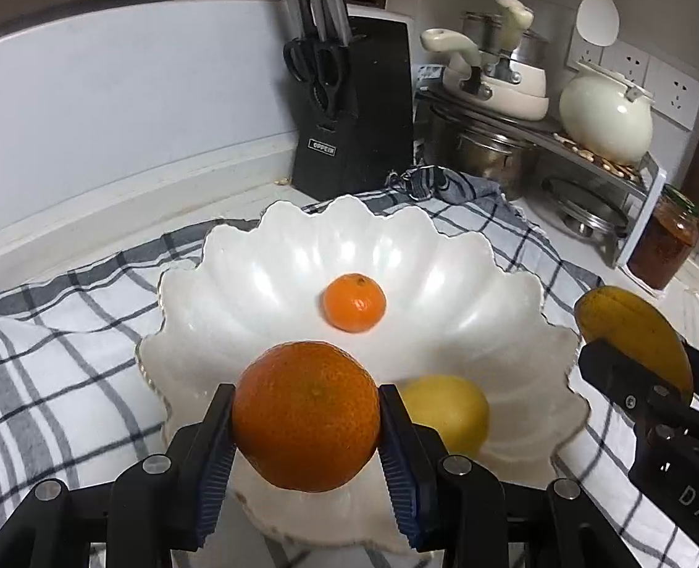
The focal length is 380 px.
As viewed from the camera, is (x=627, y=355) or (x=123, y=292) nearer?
(x=627, y=355)

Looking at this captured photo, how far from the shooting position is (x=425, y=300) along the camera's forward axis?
32.9cm

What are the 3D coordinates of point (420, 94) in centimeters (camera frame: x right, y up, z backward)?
(11.4, 28.9, -52.6)

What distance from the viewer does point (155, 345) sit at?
0.635 feet

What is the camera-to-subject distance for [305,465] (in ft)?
0.29

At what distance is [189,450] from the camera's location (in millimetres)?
75

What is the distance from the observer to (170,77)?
32.3 cm

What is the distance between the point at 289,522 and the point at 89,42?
1.316 feet

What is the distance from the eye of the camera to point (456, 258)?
1.063ft

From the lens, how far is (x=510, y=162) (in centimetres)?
50.9

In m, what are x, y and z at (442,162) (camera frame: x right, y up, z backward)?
(0.147, 0.188, -0.558)

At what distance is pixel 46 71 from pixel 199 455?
36.2cm

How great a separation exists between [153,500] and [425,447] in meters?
0.06

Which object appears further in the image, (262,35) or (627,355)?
(262,35)

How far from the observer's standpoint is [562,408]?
204 mm

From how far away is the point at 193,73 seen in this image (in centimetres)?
34.0

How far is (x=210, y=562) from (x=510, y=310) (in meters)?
0.28

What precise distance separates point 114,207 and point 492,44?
537mm

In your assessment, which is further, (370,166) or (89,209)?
(370,166)

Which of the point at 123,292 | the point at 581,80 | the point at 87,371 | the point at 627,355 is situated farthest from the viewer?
the point at 581,80

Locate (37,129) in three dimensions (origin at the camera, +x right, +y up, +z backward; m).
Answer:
(-0.283, 0.150, -0.244)

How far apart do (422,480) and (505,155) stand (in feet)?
1.75

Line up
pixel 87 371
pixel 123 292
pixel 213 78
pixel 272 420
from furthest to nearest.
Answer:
pixel 213 78 > pixel 123 292 > pixel 87 371 > pixel 272 420
